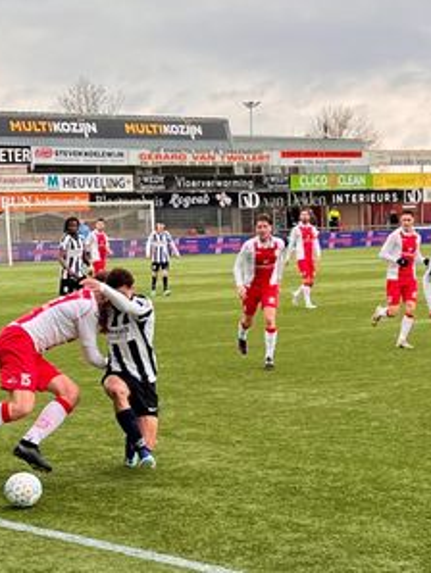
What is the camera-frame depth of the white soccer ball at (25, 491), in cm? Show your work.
Edge pixels: (3, 490), (43, 490)
Physical size across the view: about 26.6 cm
Apparent size = 43 - 3 = 40 px
Focal length: about 1000 px
Depth = focal length * physical size / apparent size = 1000 * 26.6 / 40 = 665.0 cm
